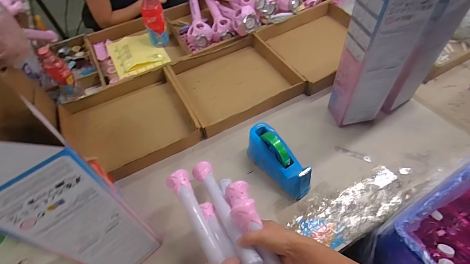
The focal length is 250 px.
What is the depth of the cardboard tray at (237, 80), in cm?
89.5
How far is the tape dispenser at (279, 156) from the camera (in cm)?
65.4
